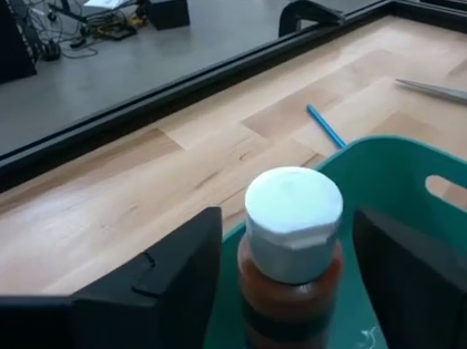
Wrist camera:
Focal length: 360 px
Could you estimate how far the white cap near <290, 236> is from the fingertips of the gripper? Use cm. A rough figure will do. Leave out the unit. 2
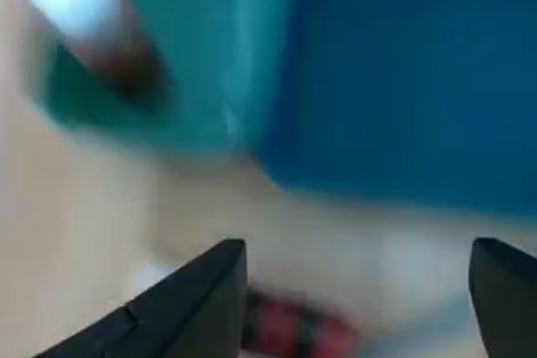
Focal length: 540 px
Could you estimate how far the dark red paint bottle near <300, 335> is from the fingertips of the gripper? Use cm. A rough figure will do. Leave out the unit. 16
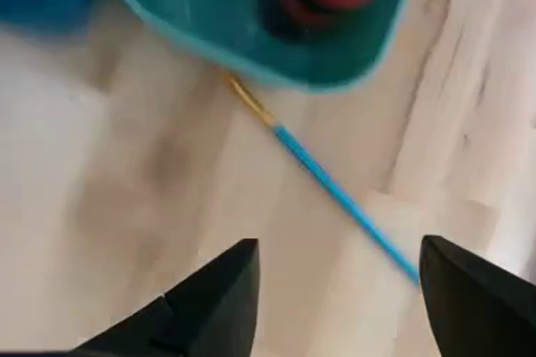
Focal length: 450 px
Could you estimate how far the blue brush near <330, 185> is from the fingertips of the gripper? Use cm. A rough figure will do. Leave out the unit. 13
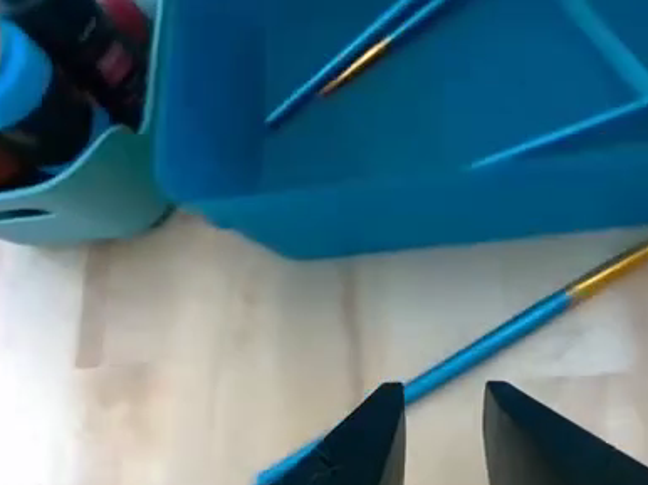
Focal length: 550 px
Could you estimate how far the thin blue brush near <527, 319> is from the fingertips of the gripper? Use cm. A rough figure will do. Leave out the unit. 10
